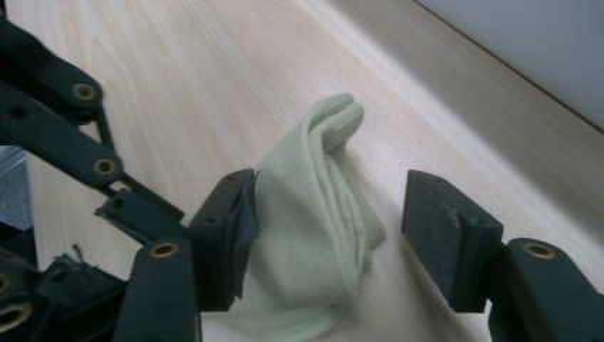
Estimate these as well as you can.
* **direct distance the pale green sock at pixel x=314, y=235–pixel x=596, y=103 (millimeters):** 109
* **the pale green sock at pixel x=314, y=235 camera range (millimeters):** 84
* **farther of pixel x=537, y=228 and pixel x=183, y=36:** pixel x=183, y=36
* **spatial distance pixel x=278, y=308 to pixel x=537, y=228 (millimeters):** 95
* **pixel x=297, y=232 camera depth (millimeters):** 86
